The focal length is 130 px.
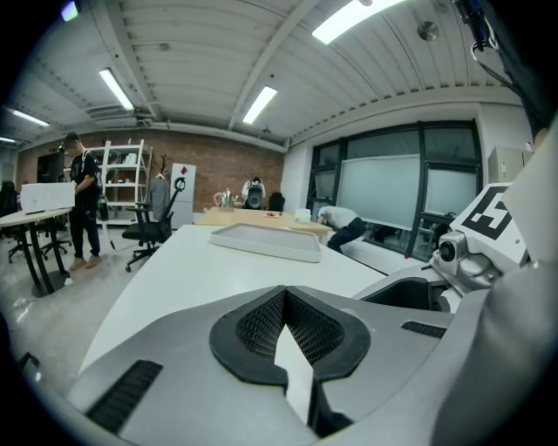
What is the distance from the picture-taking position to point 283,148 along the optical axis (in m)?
3.727

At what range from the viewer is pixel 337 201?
289.2 centimetres

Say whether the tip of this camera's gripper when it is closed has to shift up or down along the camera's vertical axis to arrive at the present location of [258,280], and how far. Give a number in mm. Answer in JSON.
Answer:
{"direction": "down", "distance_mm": 69}

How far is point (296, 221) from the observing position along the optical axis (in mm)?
1129

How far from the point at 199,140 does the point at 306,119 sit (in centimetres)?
276.9

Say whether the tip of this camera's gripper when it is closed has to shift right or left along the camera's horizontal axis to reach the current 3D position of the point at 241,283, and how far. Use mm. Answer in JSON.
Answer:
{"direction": "left", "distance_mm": 90}

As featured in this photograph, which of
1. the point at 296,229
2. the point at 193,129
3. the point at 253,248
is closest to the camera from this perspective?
the point at 253,248

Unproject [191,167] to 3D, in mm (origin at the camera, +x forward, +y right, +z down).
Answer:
(2466, -2033, -1190)

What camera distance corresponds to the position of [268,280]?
260 mm

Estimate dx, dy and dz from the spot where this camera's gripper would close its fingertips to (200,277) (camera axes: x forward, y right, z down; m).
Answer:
(0.120, -0.176, 0.061)

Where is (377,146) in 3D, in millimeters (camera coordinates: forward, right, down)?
(2066, 1866, -1471)

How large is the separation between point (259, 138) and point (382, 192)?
131.04 inches

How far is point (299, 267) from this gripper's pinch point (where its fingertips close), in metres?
0.233

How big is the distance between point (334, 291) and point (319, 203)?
3.405 meters

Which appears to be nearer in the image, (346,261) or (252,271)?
(252,271)

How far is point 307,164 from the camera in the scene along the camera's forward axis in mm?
3383

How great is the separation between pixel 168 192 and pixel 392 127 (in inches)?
186.00

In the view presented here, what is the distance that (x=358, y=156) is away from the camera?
2460 millimetres

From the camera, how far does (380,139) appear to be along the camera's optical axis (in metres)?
1.998

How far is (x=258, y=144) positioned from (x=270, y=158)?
0.641 metres

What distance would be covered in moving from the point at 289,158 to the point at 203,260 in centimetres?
419.2

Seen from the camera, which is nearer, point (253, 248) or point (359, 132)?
point (253, 248)

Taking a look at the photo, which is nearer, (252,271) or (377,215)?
(252,271)

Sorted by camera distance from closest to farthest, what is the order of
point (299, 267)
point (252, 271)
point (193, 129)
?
point (252, 271), point (299, 267), point (193, 129)

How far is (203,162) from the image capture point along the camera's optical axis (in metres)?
3.032

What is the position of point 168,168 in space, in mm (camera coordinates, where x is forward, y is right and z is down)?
(2601, -2904, -1342)

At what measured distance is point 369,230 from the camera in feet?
7.561
